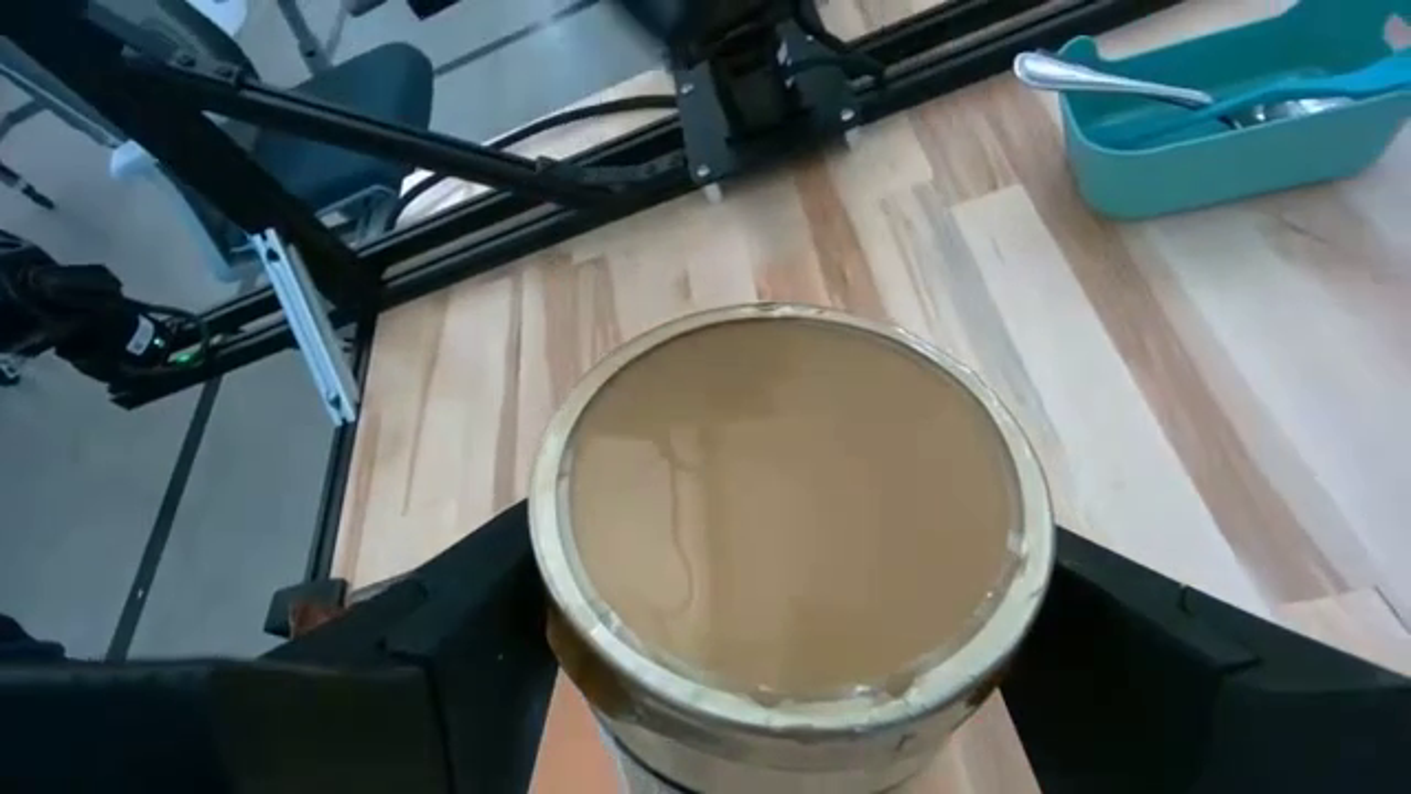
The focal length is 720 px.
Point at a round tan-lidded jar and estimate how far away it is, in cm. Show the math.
Location: (790, 521)
Edge pixels: (534, 549), (1052, 549)
Size in the image = 1052 - 534 = 518 px
True size ≈ 5.6 cm
Distance from the camera = focal length · true size / size in the image = 720 · 5.6 / 518 = 7.8 cm
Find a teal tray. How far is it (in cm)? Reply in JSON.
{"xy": [1207, 168], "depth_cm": 35.7}
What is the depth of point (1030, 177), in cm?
43.7
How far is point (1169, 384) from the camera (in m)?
0.344
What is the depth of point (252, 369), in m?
2.156
